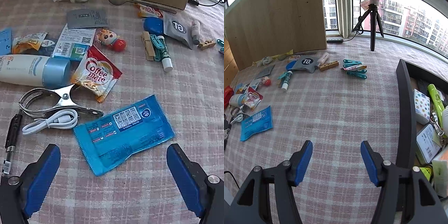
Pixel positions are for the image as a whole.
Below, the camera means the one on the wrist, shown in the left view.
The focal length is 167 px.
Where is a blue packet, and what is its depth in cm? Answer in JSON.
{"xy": [122, 131], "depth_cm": 21.1}
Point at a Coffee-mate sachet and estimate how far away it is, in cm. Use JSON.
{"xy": [96, 76], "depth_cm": 22.4}
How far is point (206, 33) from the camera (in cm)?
33.0
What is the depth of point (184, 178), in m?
0.079
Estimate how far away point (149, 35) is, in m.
0.280
